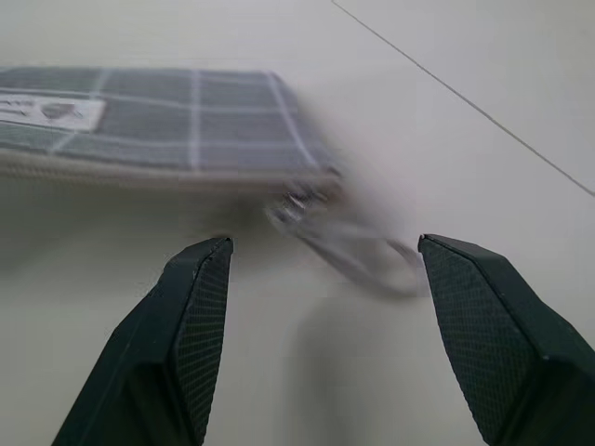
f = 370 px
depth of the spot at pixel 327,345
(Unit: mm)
It's roughly 111 millimeters from the lens.
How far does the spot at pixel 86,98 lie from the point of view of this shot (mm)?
It's about 145 millimeters away.
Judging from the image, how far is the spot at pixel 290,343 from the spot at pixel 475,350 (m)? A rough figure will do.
Best guess: 0.05 meters.
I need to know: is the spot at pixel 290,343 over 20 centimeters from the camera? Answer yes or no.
no
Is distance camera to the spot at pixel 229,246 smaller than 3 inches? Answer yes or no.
no
